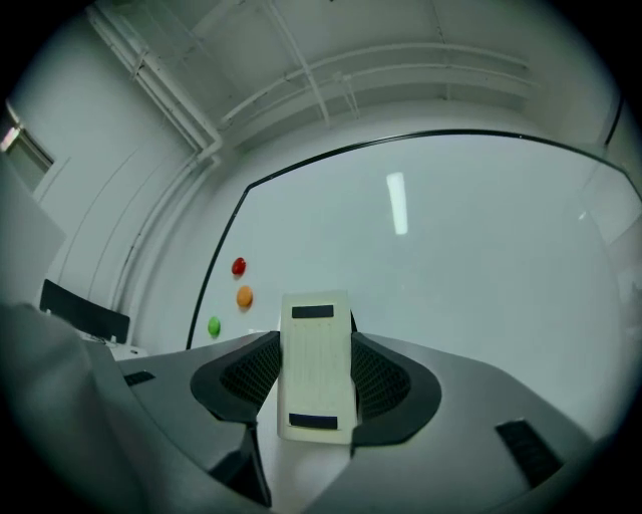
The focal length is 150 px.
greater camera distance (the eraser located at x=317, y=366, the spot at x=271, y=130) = spot at x=271, y=130
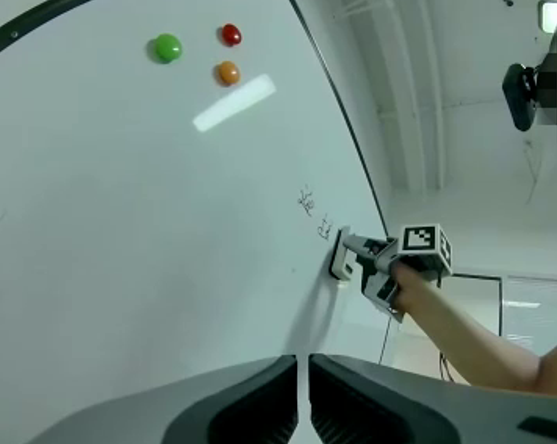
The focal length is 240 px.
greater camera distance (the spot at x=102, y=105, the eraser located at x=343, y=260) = eraser located at x=343, y=260
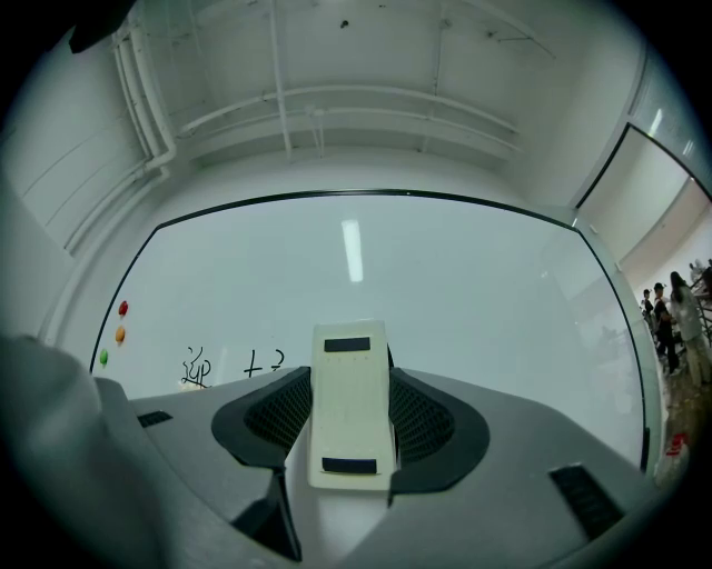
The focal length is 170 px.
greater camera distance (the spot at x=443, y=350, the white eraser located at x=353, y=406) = spot at x=443, y=350
